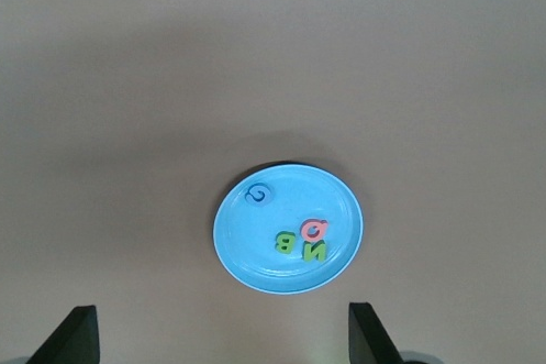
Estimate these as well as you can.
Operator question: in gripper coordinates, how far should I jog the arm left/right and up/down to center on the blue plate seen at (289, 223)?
3 in to the right / 3 in down

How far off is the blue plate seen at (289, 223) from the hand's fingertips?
approximately 17 in

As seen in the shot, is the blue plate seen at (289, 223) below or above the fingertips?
above

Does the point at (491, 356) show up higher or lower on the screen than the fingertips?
lower

